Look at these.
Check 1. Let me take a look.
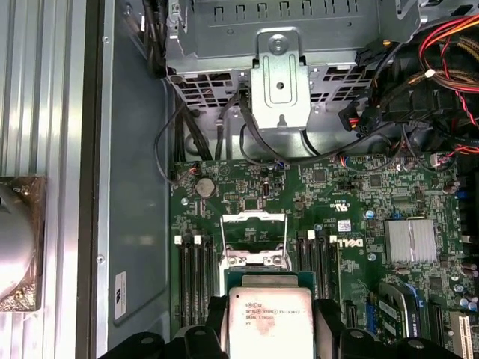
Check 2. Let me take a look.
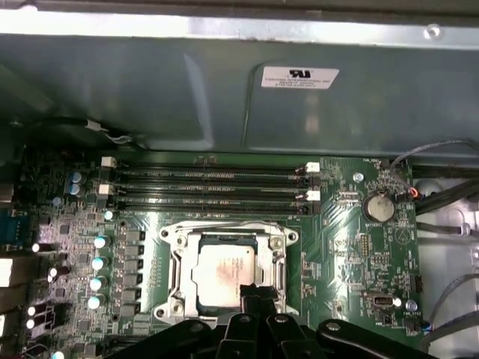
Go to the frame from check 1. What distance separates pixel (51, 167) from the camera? 14.3in
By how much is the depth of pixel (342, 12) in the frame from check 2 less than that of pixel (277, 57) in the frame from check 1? 6.4in
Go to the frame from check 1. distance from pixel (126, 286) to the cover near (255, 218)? 5.7in
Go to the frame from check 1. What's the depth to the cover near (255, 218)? 12.4in
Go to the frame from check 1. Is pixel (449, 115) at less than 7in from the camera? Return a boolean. false
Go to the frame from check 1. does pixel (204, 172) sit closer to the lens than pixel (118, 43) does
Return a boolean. false
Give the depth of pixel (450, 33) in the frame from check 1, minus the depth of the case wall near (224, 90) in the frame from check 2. 3.3in
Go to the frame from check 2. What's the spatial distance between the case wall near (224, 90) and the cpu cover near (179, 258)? 5.1in
